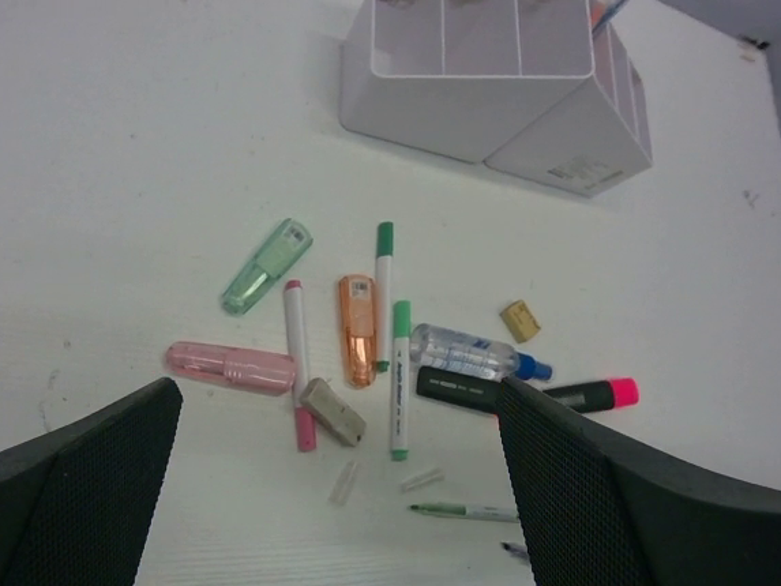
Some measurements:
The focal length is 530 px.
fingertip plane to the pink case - 138 millimeters
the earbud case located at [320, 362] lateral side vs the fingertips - earbud case not found
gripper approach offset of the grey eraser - 124 millimeters
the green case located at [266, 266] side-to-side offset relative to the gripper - 57 millimeters to the left
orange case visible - yep
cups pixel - not in this picture
